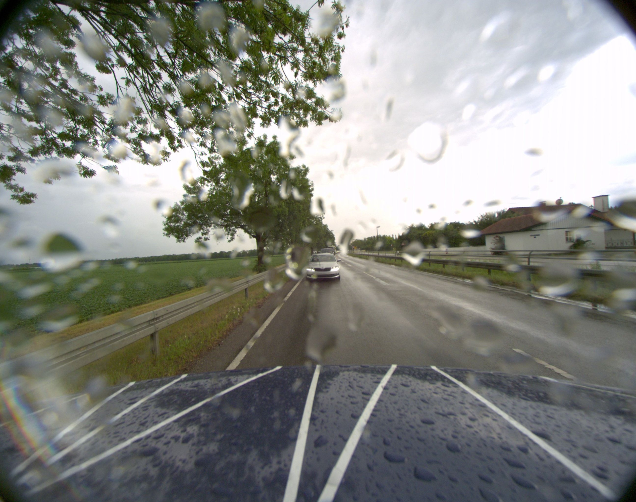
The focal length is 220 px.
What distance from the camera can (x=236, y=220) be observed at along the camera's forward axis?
20104 mm

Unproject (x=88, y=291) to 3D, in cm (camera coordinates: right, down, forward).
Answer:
(-2118, 350, 2051)

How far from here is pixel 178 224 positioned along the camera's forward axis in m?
16.3

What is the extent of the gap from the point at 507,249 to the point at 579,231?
5.92m

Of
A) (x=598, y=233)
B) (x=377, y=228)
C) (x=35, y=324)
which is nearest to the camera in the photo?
(x=35, y=324)

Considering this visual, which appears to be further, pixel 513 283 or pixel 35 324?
pixel 35 324

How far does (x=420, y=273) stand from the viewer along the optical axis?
46.1 feet

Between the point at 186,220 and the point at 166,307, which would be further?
the point at 186,220

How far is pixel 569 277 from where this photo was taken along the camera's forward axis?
6.67 m

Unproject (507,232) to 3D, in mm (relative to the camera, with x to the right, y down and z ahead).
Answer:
(22341, -2423, 26467)

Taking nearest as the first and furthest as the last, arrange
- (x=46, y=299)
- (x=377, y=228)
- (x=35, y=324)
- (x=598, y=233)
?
(x=35, y=324), (x=46, y=299), (x=598, y=233), (x=377, y=228)

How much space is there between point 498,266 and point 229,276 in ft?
86.8

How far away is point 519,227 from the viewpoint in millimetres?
24887

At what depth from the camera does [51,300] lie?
51.5 feet

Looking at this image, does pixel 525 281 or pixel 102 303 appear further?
pixel 102 303

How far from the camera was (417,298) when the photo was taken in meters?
7.27

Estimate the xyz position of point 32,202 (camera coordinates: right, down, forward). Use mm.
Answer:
(-8159, -1439, 6341)

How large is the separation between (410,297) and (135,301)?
15.8 metres

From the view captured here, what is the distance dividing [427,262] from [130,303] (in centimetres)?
1929

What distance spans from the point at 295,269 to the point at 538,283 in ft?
47.6

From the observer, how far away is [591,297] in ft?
20.3

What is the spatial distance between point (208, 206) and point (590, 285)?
19544 millimetres

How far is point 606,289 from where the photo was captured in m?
6.88
